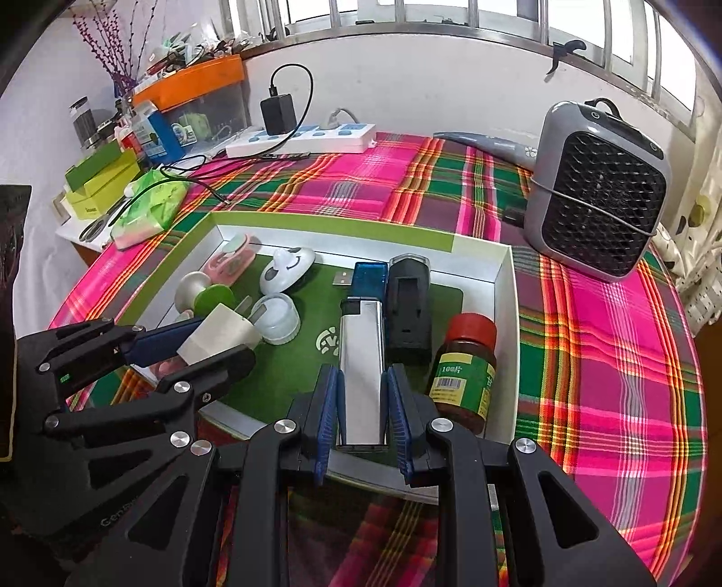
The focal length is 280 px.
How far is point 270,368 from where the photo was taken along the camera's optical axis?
15.3 centimetres

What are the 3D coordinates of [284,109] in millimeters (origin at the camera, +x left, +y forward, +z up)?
(116, 343, 299)

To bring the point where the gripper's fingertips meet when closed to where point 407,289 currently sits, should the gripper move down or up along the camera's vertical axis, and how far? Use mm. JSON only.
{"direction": "up", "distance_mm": 44}

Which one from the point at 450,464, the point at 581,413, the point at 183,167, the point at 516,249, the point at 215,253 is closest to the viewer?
the point at 450,464

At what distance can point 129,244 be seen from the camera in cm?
25.8

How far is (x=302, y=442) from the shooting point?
7.4 centimetres

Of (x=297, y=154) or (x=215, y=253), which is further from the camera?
(x=297, y=154)

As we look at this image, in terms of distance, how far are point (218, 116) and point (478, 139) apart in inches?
21.62

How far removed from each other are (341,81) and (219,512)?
0.659 meters

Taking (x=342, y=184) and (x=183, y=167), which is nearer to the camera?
(x=342, y=184)

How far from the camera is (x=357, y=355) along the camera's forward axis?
126 mm

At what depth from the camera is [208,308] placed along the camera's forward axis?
15.5 cm

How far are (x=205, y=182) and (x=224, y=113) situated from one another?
1.004 ft

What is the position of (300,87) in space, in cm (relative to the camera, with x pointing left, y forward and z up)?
(13.3, 48.1, 49.1)

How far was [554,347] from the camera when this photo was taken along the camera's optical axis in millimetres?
143

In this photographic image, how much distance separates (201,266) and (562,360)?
11.16 inches

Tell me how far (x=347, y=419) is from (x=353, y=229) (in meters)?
0.123

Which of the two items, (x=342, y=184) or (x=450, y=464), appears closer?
(x=450, y=464)

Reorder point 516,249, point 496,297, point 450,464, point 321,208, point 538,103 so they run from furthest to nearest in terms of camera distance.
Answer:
point 538,103
point 321,208
point 516,249
point 496,297
point 450,464

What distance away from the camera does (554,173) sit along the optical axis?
0.461 feet

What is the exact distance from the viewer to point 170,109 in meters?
0.392

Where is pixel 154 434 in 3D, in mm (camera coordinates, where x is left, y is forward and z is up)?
(75, 73, -48)

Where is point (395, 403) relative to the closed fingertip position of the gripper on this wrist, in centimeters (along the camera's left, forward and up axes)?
(-1.2, -3.5, 0.1)

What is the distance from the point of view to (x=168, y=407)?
0.079m

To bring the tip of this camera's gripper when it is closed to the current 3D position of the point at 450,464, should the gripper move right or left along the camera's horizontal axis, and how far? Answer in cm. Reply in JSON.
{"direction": "right", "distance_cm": 2.3}

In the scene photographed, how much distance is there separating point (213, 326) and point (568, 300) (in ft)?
0.768

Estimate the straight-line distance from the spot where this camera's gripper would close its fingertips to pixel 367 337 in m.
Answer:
0.021
